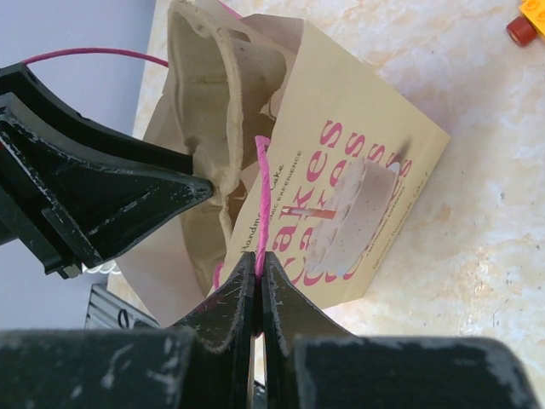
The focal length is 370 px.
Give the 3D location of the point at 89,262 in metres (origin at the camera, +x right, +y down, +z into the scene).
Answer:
(-0.104, 0.033, 0.207)

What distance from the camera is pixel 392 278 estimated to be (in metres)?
0.422

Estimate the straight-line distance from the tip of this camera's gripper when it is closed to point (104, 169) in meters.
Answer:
0.100

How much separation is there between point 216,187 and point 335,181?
0.092 m

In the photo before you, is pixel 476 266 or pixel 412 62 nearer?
pixel 476 266

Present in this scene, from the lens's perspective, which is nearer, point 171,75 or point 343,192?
point 171,75

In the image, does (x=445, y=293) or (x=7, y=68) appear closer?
(x=7, y=68)

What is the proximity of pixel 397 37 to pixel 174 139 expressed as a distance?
32.8 cm

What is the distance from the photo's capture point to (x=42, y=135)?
0.166 metres

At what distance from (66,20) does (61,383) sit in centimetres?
91.2

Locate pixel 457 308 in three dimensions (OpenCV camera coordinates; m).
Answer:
(0.190, 0.107, 0.375)

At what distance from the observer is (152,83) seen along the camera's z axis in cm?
79.9

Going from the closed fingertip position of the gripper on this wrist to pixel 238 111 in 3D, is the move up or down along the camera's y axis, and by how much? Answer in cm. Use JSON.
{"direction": "up", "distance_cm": 6.8}

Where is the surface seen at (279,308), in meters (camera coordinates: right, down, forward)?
(0.002, 0.025, 0.088)

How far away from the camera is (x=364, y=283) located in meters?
0.422

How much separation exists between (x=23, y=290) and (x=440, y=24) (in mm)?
873

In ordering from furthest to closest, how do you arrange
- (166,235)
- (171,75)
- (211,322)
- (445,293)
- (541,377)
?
1. (445,293)
2. (541,377)
3. (166,235)
4. (171,75)
5. (211,322)

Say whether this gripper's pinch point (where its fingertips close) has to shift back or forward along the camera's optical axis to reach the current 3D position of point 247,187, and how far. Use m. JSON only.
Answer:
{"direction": "forward", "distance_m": 0.071}

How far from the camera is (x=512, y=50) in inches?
14.57

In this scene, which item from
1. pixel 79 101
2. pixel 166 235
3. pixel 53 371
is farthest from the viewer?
pixel 79 101

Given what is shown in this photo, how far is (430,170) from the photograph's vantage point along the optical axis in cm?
39.9

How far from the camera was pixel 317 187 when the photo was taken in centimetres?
26.1

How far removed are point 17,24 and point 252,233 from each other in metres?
0.739

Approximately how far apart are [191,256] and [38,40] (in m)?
0.689

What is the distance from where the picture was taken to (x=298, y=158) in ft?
0.771

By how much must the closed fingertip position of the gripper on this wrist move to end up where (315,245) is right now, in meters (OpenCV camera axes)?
(0.040, 0.012, 0.152)

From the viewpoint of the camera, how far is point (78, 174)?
0.615 feet
